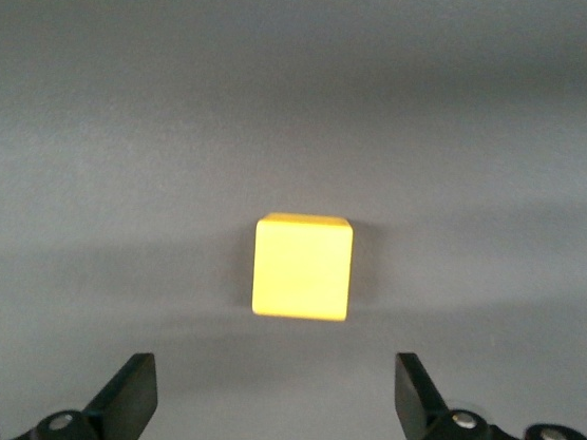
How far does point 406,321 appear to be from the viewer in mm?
264

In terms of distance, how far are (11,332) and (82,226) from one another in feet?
0.297

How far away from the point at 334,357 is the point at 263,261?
99 mm

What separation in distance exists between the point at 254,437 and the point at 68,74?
0.267m

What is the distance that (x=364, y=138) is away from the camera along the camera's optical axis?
0.255m

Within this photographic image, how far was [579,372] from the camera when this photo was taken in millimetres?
264

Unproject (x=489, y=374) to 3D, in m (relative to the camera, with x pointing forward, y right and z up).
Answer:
(0.266, 0.129, -0.101)

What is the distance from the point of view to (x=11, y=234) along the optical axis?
10.52 inches

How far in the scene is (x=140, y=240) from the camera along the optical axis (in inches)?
10.43

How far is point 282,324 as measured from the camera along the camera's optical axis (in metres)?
0.267

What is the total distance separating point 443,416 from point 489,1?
243 mm

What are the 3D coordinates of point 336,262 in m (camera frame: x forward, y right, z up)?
(0.212, 0.022, -0.022)

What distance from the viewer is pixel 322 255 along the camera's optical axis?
212 mm

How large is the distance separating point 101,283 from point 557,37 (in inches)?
12.82

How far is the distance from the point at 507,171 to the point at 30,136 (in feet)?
0.996

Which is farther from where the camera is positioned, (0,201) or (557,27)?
(0,201)

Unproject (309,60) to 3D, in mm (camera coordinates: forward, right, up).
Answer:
(251, 10, 98)

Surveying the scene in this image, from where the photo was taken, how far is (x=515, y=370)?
265mm

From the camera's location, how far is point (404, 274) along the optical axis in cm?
26.2
